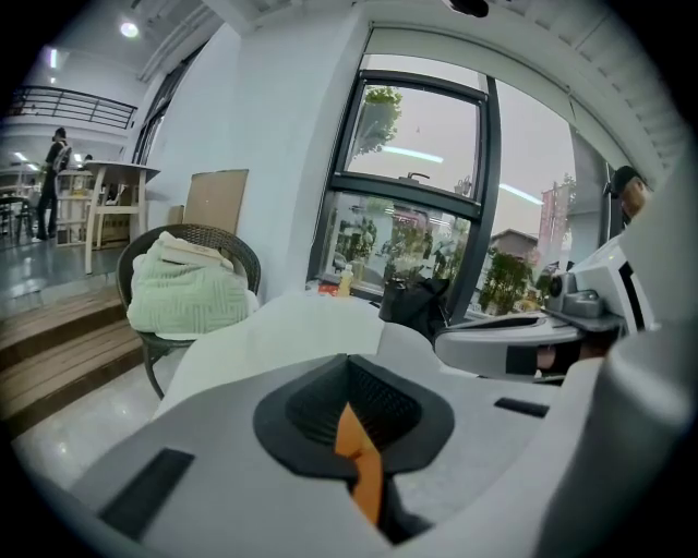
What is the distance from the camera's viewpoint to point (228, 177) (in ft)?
2.436

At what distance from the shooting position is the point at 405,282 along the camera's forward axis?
727mm

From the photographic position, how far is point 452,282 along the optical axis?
93.7 cm

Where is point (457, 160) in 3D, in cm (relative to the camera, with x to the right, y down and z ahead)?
(64.9, -67.5, 74.7)

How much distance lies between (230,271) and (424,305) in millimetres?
785

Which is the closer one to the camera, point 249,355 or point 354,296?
point 249,355

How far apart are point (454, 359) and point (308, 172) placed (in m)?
0.838

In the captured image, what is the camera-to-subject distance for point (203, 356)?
0.283 meters

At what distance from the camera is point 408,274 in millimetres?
1009

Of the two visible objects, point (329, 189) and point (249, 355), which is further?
point (329, 189)

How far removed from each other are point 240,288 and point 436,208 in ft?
3.350

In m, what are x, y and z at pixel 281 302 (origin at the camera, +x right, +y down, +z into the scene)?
(-0.204, 0.086, 0.488)

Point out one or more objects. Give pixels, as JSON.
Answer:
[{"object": "green blanket", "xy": [191, 289]}]

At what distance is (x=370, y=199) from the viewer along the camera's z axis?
964 millimetres

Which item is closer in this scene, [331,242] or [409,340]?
[409,340]

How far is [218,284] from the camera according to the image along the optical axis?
42.2cm

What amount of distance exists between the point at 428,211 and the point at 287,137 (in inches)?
33.98

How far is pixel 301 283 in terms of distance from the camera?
3.086 ft
